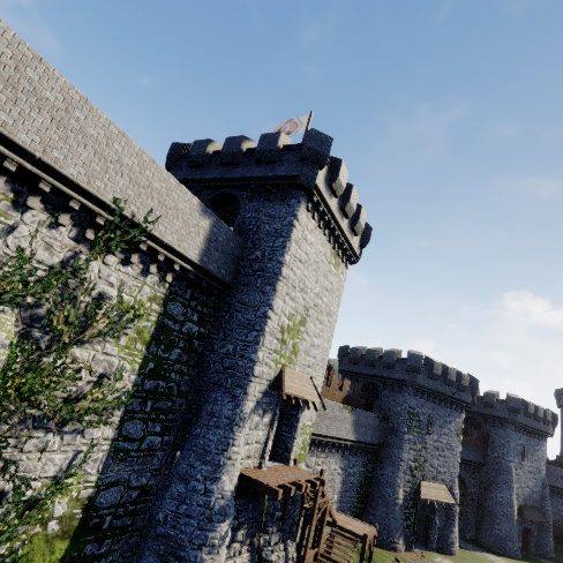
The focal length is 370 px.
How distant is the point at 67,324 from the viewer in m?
12.1

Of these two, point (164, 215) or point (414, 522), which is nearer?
point (164, 215)

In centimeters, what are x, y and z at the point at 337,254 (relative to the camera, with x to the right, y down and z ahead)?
(376, -187, 2495)

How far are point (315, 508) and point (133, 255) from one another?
16.5 m

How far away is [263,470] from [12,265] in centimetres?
1417

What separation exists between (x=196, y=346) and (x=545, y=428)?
53.4 metres

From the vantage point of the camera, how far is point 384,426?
36826 millimetres

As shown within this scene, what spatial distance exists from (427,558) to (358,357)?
1865 centimetres

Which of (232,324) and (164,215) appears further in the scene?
(232,324)

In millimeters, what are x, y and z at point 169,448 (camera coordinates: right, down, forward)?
(-5111, 7519, 16984)

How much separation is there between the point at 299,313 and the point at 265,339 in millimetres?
3619

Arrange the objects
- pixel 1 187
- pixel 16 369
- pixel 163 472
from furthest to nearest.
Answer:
pixel 163 472 > pixel 16 369 > pixel 1 187

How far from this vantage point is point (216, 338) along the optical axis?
1831 cm

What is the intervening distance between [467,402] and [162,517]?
36.3 meters

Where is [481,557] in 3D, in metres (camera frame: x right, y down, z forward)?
(20.24, 27.91, 38.89)

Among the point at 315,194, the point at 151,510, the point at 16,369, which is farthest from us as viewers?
the point at 315,194

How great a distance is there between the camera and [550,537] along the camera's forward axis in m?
47.6

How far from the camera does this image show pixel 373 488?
35.2m

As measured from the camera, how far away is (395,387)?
3833 cm

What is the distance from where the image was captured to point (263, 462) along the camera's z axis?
18.4 metres

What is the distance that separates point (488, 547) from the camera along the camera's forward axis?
43303 millimetres

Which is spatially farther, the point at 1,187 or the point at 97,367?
the point at 97,367

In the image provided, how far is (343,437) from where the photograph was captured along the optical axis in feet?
103
